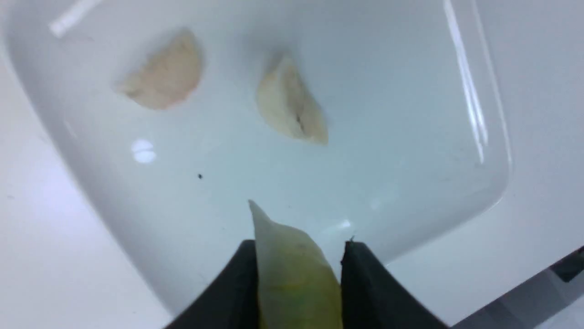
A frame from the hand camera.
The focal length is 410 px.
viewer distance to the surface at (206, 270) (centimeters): 23.7
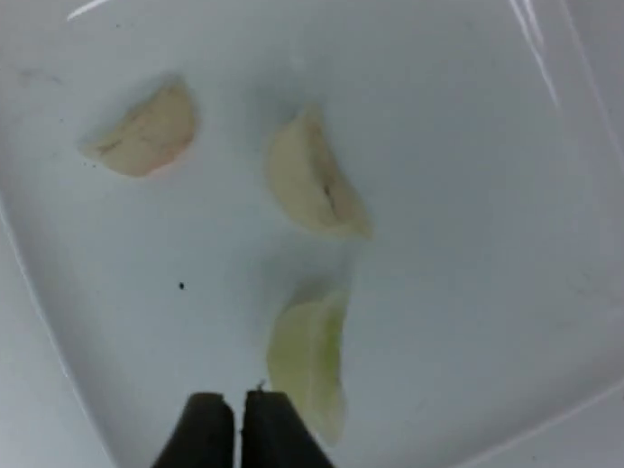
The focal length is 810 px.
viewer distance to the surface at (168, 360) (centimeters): 30.6
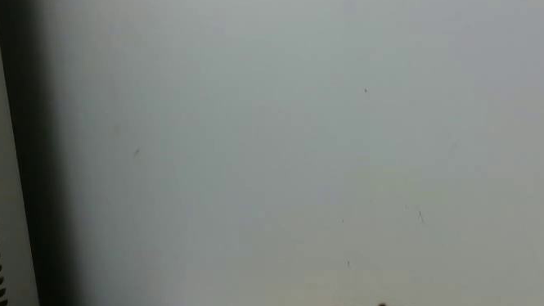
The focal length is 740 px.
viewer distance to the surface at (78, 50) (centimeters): 114.4
